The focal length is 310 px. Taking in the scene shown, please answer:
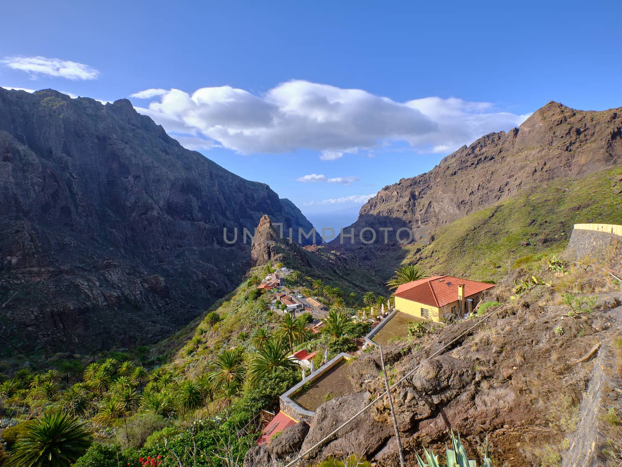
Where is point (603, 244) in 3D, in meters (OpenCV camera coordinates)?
(13.27, 0.50, 13.36)

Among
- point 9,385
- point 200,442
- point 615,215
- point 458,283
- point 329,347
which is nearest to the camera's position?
point 200,442

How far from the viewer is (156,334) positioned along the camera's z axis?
66.4 metres

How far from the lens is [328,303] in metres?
50.3

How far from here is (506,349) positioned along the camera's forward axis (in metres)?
8.35

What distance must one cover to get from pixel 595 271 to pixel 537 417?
8534mm

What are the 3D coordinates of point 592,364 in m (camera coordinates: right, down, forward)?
(6.31, 2.94, 6.61)

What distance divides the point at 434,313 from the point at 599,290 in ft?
47.7

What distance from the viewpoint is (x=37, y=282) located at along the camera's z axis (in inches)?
2585

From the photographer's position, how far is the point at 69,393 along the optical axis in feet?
101

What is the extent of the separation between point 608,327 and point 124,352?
2595 inches

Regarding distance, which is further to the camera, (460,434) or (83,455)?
(83,455)

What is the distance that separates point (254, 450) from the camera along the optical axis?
38.2 feet

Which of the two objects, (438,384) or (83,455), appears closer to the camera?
(438,384)

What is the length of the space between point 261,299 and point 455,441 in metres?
45.6

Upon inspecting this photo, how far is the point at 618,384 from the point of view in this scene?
530cm

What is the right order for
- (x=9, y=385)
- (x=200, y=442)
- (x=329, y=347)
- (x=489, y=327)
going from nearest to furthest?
1. (x=489, y=327)
2. (x=200, y=442)
3. (x=329, y=347)
4. (x=9, y=385)

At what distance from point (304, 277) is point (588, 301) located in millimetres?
60411

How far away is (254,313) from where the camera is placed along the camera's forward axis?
150ft

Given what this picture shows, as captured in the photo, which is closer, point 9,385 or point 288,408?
point 288,408

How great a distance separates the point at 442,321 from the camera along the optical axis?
20672 mm

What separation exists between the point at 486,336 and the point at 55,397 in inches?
1554

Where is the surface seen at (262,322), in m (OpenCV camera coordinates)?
(-6.59, 12.26, 42.73)
